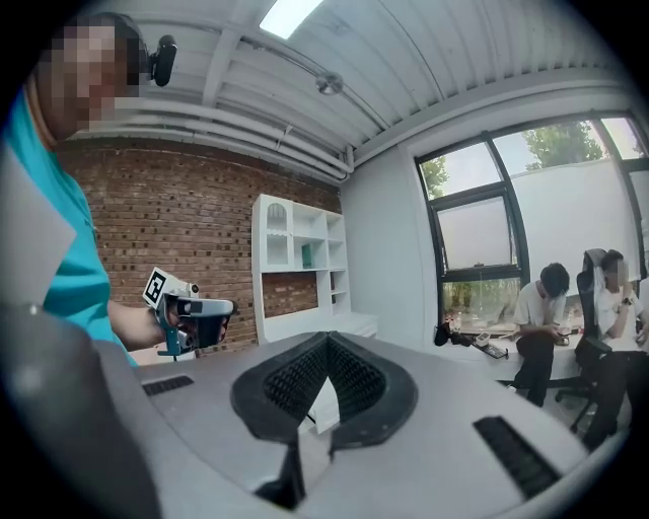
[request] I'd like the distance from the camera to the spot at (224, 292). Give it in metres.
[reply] About 1.19 m.
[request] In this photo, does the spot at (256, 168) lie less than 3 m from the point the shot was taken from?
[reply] Yes.
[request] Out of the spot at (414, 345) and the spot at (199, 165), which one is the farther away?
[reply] The spot at (414, 345).
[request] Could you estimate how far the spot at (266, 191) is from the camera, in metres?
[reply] About 1.54 m.
